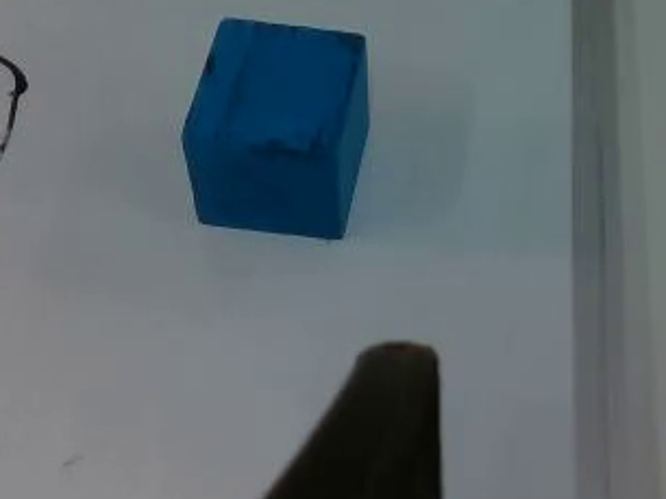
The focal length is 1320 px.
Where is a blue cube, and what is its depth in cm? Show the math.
Pixel: (277, 131)
Opposite edges: (263, 232), (289, 24)
Apparent size = sqrt((289 - 263)**2 + (232 - 24)**2) = 210 px
Physical size ~ 7.0 cm
Depth = focal length * physical size / apparent size = 1320 * 7.0 / 210 = 44.0 cm
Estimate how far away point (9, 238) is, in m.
0.444
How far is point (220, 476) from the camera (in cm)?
39.1
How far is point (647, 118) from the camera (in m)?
0.489
